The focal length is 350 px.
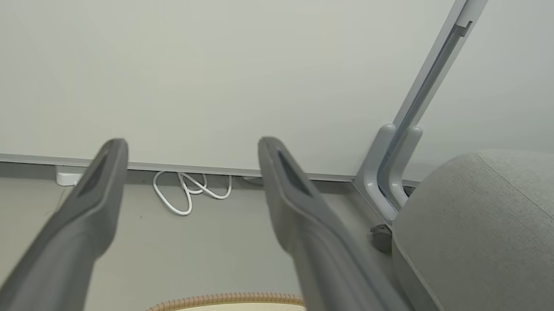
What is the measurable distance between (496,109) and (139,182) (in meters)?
0.888

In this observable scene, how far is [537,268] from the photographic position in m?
0.507

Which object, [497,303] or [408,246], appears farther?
[408,246]

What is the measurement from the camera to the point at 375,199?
93.5 cm

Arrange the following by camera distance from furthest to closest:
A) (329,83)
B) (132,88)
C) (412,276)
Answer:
(329,83)
(412,276)
(132,88)

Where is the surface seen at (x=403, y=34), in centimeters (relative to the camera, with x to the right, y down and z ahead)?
(25.4, -24.9, 75.7)

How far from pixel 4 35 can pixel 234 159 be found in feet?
1.719

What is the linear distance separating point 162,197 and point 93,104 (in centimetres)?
26.6

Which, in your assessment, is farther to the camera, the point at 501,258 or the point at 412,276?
the point at 412,276

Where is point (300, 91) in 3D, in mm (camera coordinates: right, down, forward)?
(48, -136, 760)

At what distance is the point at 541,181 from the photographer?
0.580 meters

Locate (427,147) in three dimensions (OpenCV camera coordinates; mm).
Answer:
(379, -23, 992)

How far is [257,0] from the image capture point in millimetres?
616

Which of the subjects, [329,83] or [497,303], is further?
[329,83]

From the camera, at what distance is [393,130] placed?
901 millimetres

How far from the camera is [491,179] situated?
23.81 inches

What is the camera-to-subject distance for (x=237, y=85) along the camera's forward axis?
2.315ft

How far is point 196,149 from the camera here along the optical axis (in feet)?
2.510

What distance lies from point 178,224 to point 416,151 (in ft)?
2.089

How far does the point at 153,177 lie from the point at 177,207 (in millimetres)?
110

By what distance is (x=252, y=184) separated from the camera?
93.1 centimetres

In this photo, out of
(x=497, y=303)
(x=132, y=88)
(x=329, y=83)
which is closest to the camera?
(x=497, y=303)

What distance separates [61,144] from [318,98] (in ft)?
1.817
